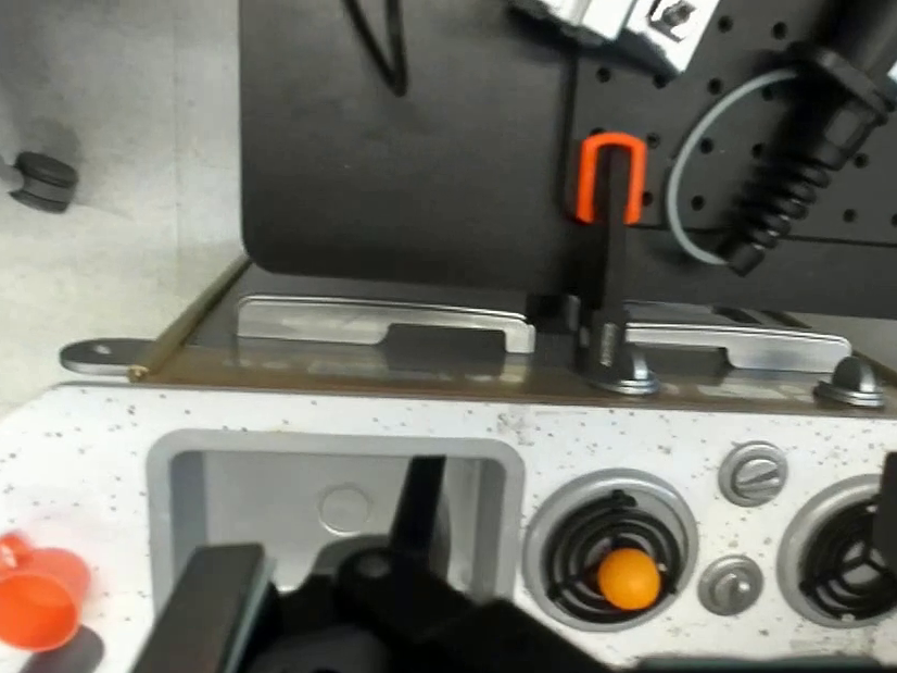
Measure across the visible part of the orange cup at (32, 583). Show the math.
True size ≈ 6.2 cm
Endpoints: (17, 647), (41, 548)
Size in the image = sqrt((41 - 17)^2 + (647 - 548)^2) = 102 px
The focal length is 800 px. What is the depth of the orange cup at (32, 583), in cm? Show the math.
Distance from the camera = focal length * true size / size in the image = 800 * 6.2 / 102 = 48.6 cm
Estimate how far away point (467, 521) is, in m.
0.634
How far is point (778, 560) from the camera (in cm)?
61.4
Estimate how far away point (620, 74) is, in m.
0.340
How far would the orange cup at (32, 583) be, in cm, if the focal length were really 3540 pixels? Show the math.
Distance from the camera = focal length * true size / size in the image = 3540 * 6.2 / 102 = 215.2 cm
